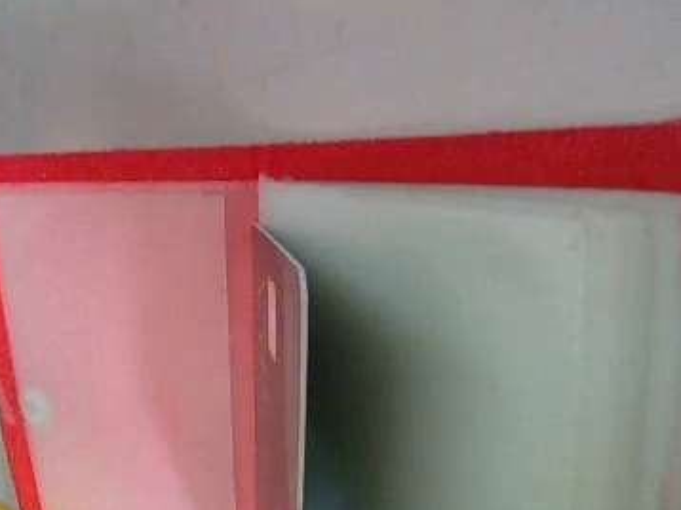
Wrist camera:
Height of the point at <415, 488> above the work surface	0.000 m
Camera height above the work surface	0.077 m
